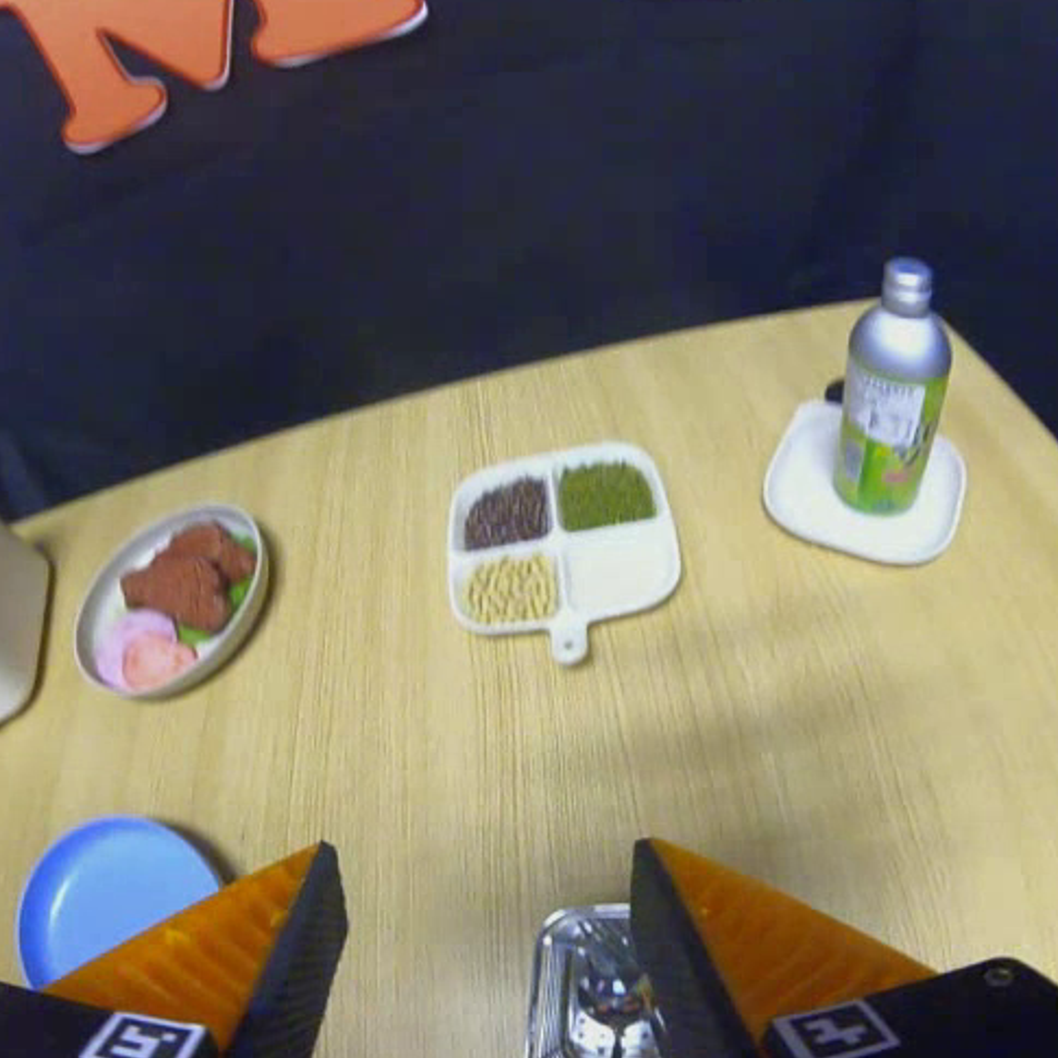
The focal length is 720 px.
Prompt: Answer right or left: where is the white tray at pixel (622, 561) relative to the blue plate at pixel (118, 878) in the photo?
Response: right

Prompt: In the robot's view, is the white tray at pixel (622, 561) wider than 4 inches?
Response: yes

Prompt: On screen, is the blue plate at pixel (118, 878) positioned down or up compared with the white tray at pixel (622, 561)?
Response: down

